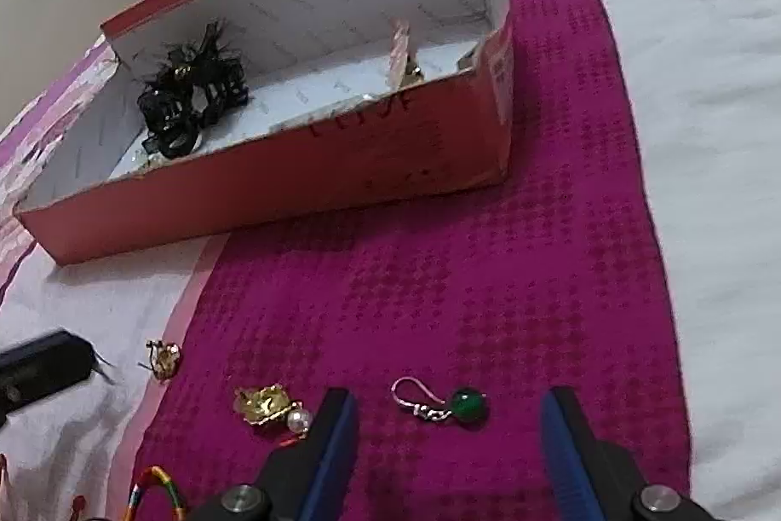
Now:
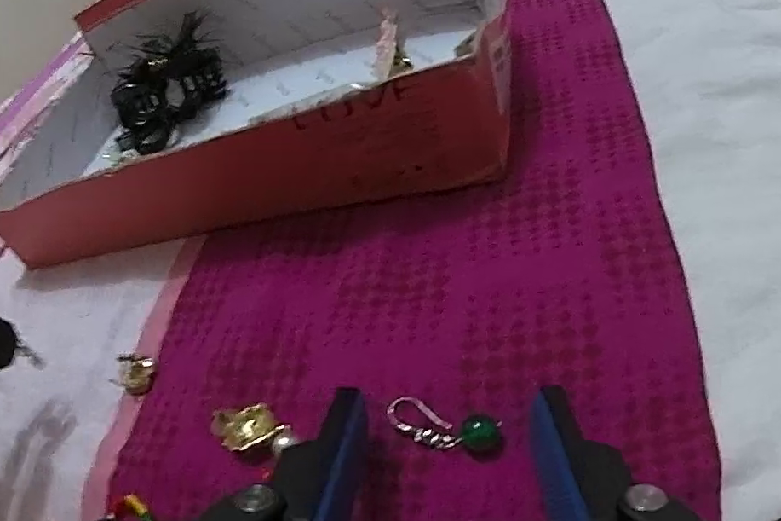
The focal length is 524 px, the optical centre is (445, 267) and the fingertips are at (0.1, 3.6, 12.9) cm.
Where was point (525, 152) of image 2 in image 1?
[524, 157]
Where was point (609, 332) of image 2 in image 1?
[592, 321]
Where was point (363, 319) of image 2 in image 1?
[371, 308]
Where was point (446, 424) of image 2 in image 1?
[440, 400]
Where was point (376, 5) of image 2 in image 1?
[389, 17]
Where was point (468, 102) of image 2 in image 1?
[469, 113]
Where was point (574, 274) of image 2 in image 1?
[563, 269]
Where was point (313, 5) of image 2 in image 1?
[330, 17]
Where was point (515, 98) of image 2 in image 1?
[517, 107]
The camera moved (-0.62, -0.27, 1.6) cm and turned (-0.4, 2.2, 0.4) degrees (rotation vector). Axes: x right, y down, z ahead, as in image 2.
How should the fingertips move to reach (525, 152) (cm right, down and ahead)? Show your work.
In image 1: (524, 157)
Lens distortion: small
With the camera's turn undone = (524, 157) rotated by (0.4, -2.2, -0.4) degrees = (503, 153)
Disparity in x = 503 − 525 = -22 px
Pixels from centre = 503 − 445 = 58 px
Depth = (focal length × move right − pixels from centre × move ahead) ÷ disparity = (524 × (-0.62) − 58 × 1.6) ÷ (-22) = (-324.88 − 92.8) ÷ (-22) = -417.68 ÷ (-22) = 19.0 cm
Right of the camera ≈ 3.0 cm
Down from the camera ≈ -4.3 cm
From the fingertips = (right, down, depth) − fingertips = (3.0, -4.3, 19.0) − (0.1, 3.6, 12.9) = (2.9, -7.9, 6.1) cm
Between the fingers? no
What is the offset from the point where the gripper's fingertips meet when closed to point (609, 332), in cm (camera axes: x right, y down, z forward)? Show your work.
In image 1: (592, 321)
Lens distortion: small
With the camera's turn undone = (592, 321) rotated by (0.4, -2.2, -0.4) degrees = (571, 316)
Disparity in x = 571 − 609 = -38 px
Pixels from centre = 571 − 445 = 126 px
Depth = (focal length × move right − pixels from centre × move ahead) ÷ disparity = (524 × (-0.62) − 126 × 1.6) ÷ (-38) = (-324.88 − 201.6) ÷ (-38) = -526.48 ÷ (-38) = 13.9 cm
Right of the camera ≈ 4.5 cm
Down from the camera ≈ 1.8 cm
From the fingertips = (right, down, depth) − fingertips = (4.5, 1.8, 13.9) − (0.1, 3.6, 12.9) = (4.4, -1.8, 1.0) cm
Between the fingers? maybe
